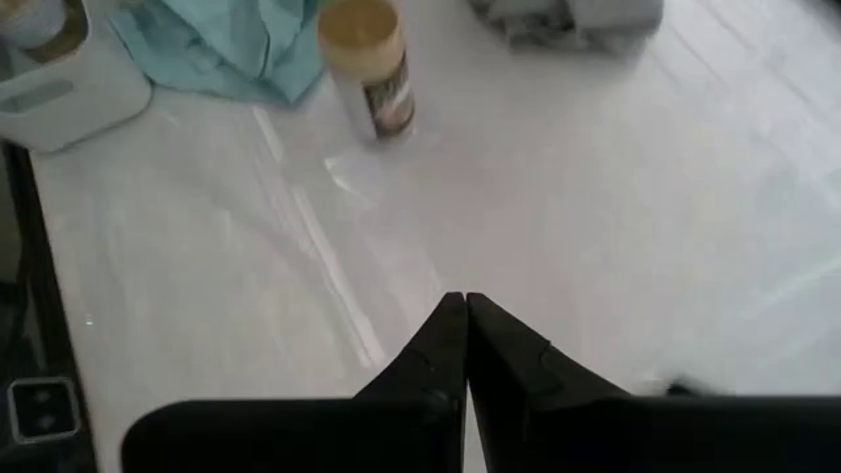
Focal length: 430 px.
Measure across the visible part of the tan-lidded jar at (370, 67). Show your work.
Real size ≈ 5.0 cm
Opposite edges: (332, 75), (404, 61)
Apparent size = √((404 − 332)² + (75 − 61)²) = 73 px
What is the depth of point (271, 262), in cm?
34.7
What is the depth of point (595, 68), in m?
0.384
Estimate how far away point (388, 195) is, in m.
0.359
